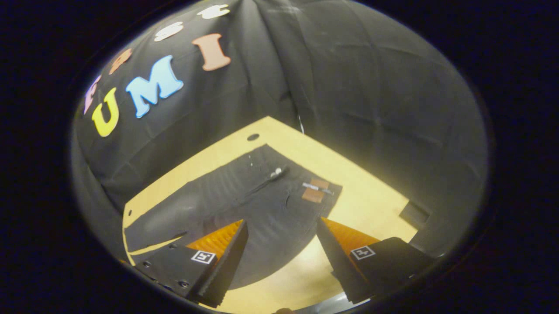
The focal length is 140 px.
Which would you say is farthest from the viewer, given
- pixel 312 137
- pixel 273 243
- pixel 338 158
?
pixel 312 137

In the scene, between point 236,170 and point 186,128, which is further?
point 186,128

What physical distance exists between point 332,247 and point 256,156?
15.25 inches

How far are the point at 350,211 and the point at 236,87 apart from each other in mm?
809

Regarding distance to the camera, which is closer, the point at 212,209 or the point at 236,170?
the point at 212,209

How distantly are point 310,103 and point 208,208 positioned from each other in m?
0.690

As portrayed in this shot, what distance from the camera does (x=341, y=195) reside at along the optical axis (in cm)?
26.8

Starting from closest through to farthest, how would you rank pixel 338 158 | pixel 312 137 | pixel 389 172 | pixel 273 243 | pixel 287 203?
pixel 273 243 < pixel 287 203 < pixel 338 158 < pixel 389 172 < pixel 312 137

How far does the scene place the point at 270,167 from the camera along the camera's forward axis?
1.239 feet

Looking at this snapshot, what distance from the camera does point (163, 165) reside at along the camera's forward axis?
2.037ft

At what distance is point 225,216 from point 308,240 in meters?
0.185

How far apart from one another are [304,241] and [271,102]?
0.822 m

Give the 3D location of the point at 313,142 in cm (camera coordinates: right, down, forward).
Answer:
(11.4, -7.2, 45.4)

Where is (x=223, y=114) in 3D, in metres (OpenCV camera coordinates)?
(-0.315, -0.299, 0.701)

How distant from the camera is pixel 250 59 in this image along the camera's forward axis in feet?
1.843

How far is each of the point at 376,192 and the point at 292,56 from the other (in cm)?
72.7

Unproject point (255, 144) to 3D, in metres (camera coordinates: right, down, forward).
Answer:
(-0.097, -0.077, 0.540)

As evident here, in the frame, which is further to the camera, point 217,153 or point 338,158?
point 217,153

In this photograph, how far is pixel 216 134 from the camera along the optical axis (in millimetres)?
738

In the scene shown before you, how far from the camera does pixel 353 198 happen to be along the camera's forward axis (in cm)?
25.3

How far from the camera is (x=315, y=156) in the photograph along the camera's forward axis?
39.2 cm

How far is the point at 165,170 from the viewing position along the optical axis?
64.2cm

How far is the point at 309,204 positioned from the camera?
257 mm
